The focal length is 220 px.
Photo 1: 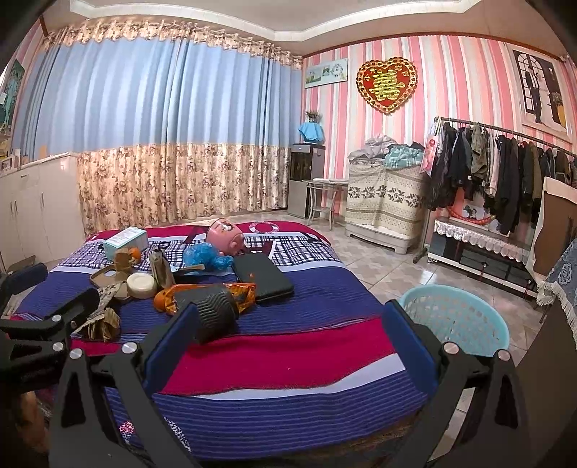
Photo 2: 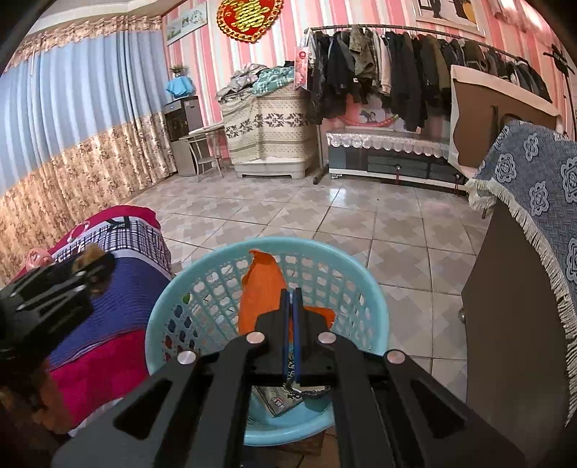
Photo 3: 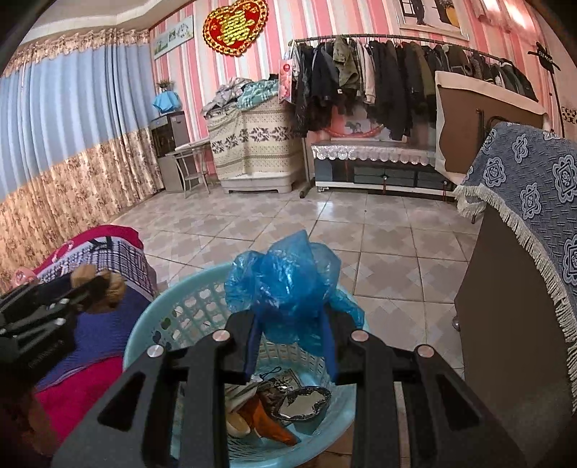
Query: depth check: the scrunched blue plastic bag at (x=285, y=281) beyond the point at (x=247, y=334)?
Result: yes
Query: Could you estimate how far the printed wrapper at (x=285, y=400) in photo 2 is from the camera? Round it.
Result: Maybe 1 foot.
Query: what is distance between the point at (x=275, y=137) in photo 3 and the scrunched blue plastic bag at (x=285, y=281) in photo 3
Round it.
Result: They're about 6 feet apart.
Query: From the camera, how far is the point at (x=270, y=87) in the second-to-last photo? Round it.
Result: 5 feet or so.
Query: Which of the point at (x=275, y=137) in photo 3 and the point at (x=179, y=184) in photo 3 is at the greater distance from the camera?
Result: Farther: the point at (x=179, y=184) in photo 3
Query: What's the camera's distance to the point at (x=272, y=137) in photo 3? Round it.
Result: Maybe 6 feet.
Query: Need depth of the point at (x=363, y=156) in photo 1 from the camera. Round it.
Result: 7 feet from the camera.
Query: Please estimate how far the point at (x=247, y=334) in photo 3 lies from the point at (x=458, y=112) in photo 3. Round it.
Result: Around 5 feet, point to point.
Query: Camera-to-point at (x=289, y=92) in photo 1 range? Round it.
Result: I'd say 9 feet.
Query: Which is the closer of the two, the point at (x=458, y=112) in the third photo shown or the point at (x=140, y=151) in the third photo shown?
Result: That would be the point at (x=458, y=112) in the third photo shown.
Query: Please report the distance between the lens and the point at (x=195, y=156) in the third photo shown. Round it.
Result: I'd say 8 feet.
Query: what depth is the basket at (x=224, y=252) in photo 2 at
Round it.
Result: Close to 1 foot.
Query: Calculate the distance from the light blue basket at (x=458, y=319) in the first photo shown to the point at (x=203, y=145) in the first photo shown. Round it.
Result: 9 feet or so.
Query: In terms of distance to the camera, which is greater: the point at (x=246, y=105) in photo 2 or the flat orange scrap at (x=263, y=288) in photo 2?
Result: Looks like the point at (x=246, y=105) in photo 2.
